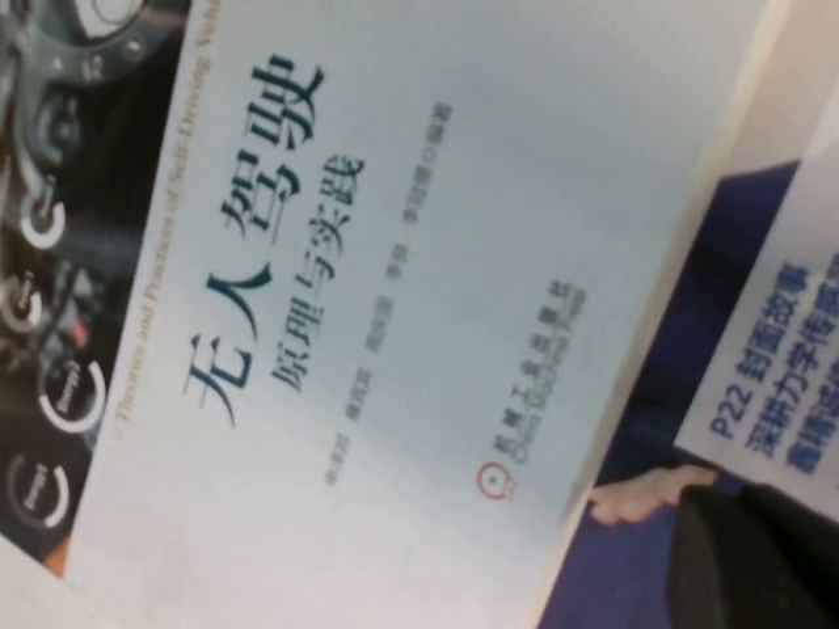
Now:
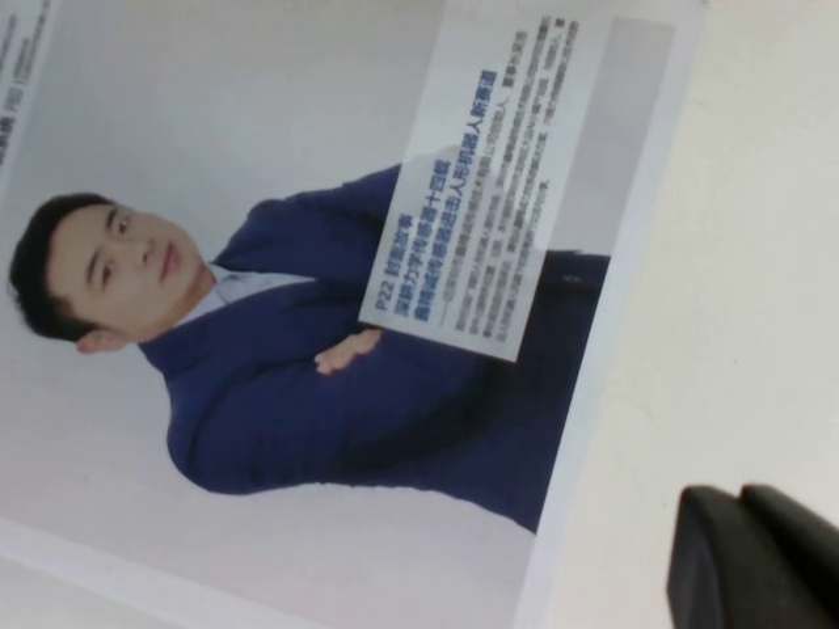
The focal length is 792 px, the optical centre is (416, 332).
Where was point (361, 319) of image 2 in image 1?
[679, 444]
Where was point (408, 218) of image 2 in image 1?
[800, 272]
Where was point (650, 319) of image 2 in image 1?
out of view
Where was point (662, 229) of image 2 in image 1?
out of view
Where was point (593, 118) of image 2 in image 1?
out of view
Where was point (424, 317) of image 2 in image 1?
[806, 466]
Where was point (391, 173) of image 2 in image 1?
[775, 180]
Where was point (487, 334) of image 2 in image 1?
out of view
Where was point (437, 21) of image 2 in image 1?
out of view
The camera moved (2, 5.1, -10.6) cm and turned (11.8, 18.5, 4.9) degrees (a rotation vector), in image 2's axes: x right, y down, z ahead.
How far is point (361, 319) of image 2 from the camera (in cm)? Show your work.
Same point in image 1: (679, 444)
Lens distortion: small
Corrected for the turn = (679, 444) rotated by (-11.8, -18.5, -4.9) degrees = (435, 595)
Disparity in y = 595 − 319 = 276 px
Pixels from centre = 595 − 332 = 263 px
Depth = (focal length × move down − pixels from centre × move ahead) ÷ disparity = (792 × 5.1 − 263 × (-10.6)) ÷ 276 = (4039.2 − (-2787.8)) ÷ 276 = 6827 ÷ 276 = 24.7 cm
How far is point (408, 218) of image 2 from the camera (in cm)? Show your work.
Same point in image 1: (800, 272)
Lens distortion: small
Corrected for the turn = (800, 272) rotated by (-11.8, -18.5, -4.9) degrees = (519, 416)
Disparity in y = 416 − 218 = 198 px
Pixels from centre = 416 − 332 = 84 px
Depth = (focal length × move down − pixels from centre × move ahead) ÷ disparity = (792 × 5.1 − 84 × (-10.6)) ÷ 198 = (4039.2 − (-890.4)) ÷ 198 = 4929.6 ÷ 198 = 24.9 cm
